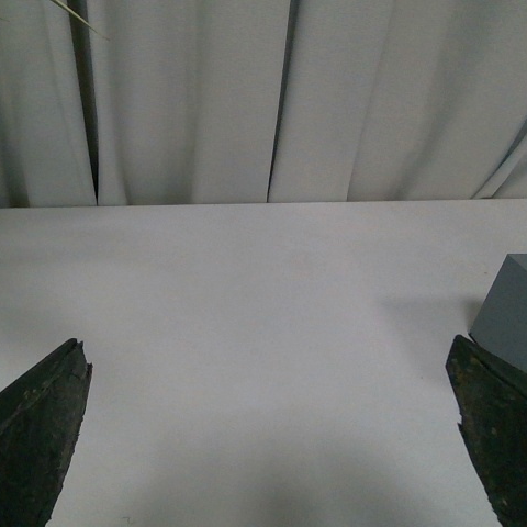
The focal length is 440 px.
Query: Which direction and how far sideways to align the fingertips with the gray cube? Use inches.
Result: 8.1 to the right
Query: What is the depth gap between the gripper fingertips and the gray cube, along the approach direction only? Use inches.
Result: 6.7
